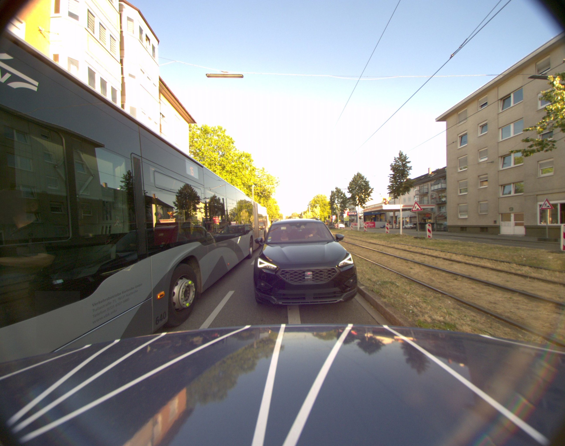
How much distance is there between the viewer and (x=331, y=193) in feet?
142

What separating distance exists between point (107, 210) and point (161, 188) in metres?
0.90

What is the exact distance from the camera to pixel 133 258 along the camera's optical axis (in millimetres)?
2127

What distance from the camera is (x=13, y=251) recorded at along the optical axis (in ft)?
4.93

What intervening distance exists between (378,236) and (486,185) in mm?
12854

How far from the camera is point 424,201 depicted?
50712 mm

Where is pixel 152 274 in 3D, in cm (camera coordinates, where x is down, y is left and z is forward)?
(61, 160, 244)

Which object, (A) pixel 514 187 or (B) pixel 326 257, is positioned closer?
(B) pixel 326 257

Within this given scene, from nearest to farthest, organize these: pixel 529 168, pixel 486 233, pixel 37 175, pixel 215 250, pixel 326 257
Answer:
pixel 37 175 < pixel 326 257 < pixel 215 250 < pixel 529 168 < pixel 486 233

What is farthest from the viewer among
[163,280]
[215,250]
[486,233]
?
[486,233]

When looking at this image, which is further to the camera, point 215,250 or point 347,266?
point 215,250

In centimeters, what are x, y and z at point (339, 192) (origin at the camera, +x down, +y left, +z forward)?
(-604, -1039, 3708)

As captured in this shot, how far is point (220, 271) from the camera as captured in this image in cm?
474

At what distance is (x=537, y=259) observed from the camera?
295 inches

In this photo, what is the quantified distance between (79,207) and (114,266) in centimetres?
60

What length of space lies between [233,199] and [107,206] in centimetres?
458

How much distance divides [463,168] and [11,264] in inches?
1324

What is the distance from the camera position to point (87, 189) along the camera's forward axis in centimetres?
176

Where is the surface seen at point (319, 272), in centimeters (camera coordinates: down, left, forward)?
(73, -55, 304)

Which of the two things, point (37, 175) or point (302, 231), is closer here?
point (37, 175)

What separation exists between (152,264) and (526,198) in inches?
1044

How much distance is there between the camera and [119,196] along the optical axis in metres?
2.02

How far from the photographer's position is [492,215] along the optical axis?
19486mm
